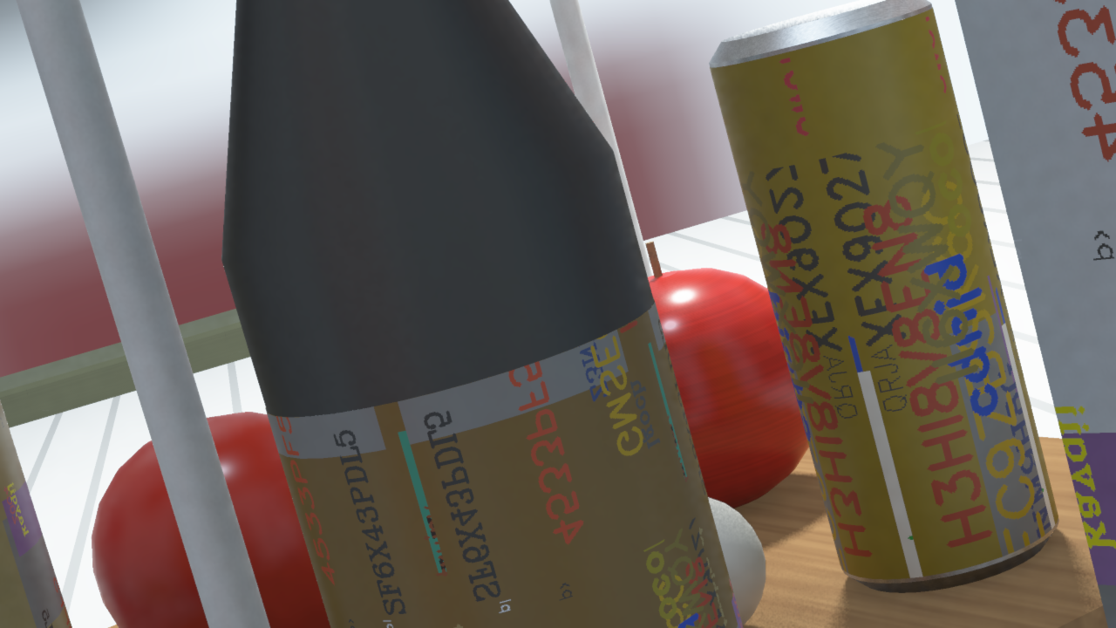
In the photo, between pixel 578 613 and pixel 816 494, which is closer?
pixel 578 613

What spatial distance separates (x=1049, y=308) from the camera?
0.404 metres

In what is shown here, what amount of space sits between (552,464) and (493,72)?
0.055 m

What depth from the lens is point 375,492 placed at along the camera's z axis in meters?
0.300

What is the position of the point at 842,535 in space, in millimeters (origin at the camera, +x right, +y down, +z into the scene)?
(67, 52, 512)

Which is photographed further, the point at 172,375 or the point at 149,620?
the point at 149,620

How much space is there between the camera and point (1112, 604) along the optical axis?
0.415 m

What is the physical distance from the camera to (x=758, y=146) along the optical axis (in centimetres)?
49.2

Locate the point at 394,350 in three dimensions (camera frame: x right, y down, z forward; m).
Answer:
(-0.022, 0.005, 0.294)

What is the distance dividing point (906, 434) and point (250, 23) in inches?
9.16

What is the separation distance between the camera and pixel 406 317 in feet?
0.960

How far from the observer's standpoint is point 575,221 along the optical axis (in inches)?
11.83

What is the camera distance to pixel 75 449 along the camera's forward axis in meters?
1.139

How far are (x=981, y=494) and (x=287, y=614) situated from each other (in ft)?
0.604

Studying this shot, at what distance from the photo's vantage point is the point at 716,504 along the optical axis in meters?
0.503

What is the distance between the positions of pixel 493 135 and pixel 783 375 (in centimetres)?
31.2

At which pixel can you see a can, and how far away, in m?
(887,294), 0.486 m
